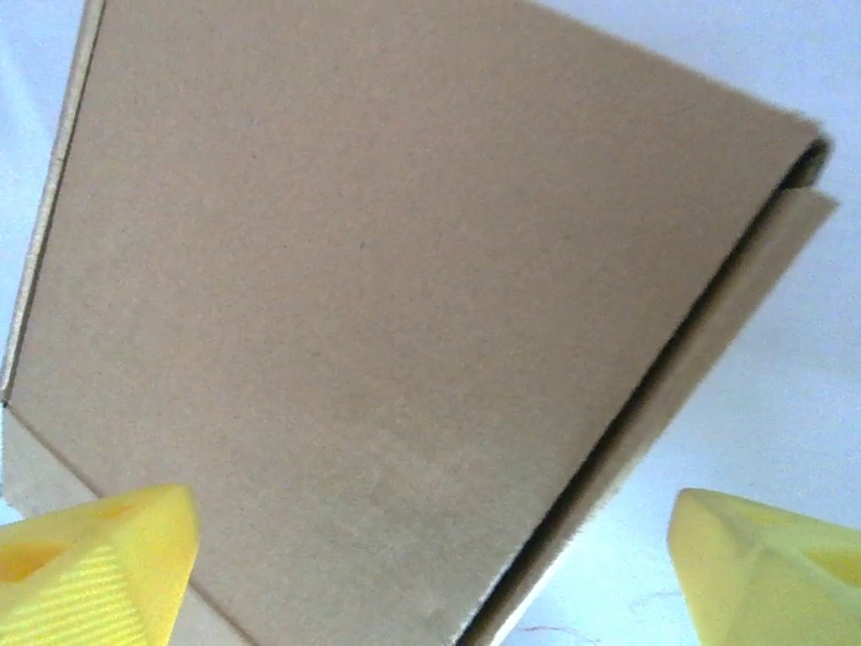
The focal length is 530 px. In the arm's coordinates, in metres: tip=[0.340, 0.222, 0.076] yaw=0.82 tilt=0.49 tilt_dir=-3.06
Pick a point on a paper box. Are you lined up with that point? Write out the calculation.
Paper box: at (404, 310)
Where the gripper would land: (448, 494)
Error right in the image ≈ -0.008 m
Error up in the image ≈ 0.035 m
Image right, in the arm's axes = (cos(yaw), sin(yaw)) = (cos(0.82), sin(0.82)) = (0.682, 0.731)
Image up, in the arm's axes = (-sin(yaw), cos(yaw)) = (-0.731, 0.682)
Move = error right · image right + error up · image up = -0.008 · (0.682, 0.731) + 0.035 · (-0.731, 0.682) = (-0.031, 0.018) m
Goal = tip + move = (0.340, 0.222) + (-0.031, 0.018) = (0.309, 0.240) m
Length of the move = √((-0.031)² + 0.018²) = 0.036 m
Lined up (within 0.02 m)? 0.036 ≥ 0.02, so no
